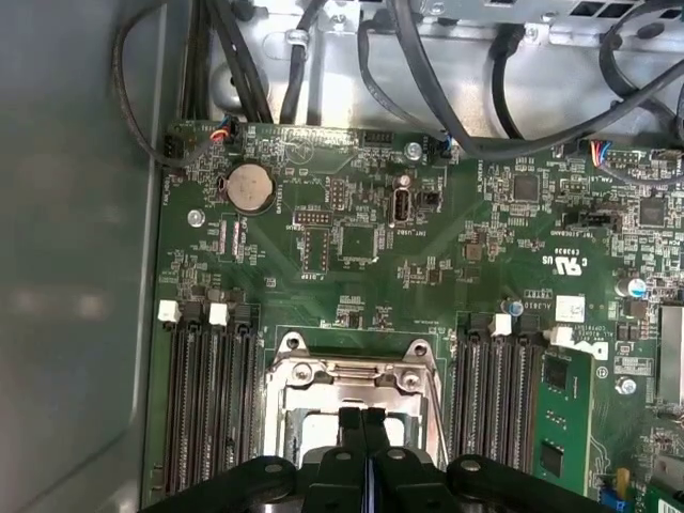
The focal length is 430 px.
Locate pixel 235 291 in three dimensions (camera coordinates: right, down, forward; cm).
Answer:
(-4.6, 1.3, 18.6)

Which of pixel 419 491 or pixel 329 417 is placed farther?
pixel 329 417

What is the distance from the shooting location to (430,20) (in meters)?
0.203

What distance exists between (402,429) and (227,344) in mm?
83

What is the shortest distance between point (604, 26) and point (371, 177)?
138 mm

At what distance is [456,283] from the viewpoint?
18.8cm

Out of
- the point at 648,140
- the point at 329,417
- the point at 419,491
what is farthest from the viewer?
the point at 648,140

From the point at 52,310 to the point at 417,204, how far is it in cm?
14.0

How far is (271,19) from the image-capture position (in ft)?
0.681

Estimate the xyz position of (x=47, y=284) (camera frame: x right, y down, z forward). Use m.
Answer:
(-0.083, 0.007, 0.120)

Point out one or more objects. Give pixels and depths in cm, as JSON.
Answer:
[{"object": "green motherboard", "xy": [428, 246], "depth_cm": 18.8}]

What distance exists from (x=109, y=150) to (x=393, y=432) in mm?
154

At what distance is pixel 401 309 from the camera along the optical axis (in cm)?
18.7

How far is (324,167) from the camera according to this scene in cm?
18.9

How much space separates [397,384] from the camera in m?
0.180

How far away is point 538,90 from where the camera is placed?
0.673 ft

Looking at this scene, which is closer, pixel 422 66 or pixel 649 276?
pixel 422 66

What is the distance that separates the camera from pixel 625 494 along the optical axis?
0.175 metres
